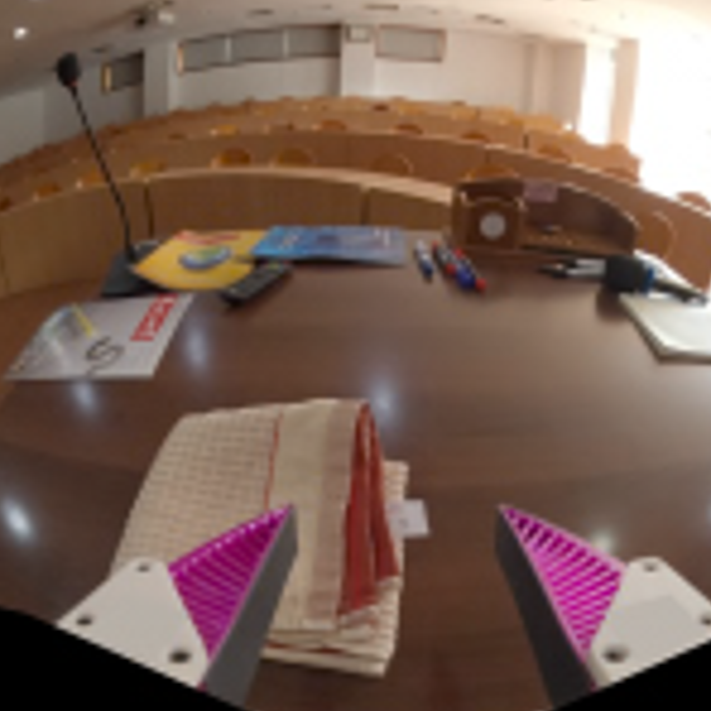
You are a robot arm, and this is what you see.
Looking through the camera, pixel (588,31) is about 146 inches away.
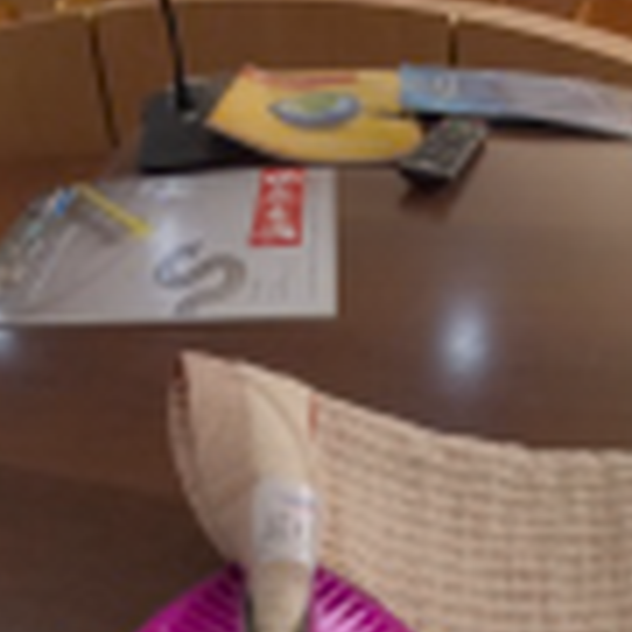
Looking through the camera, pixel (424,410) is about 13 inches away.
